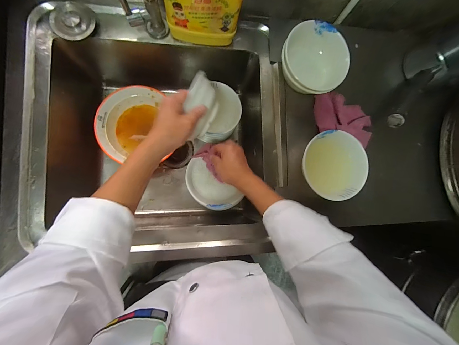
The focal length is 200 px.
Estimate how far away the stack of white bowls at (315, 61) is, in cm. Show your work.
Endpoints: (315, 20), (315, 94)
Actual size ≈ 16.5 cm
Size in the image = 94 - 20 = 74 px
Depth = focal length · actual size / size in the image = 200 · 16.5 / 74 = 44.6 cm
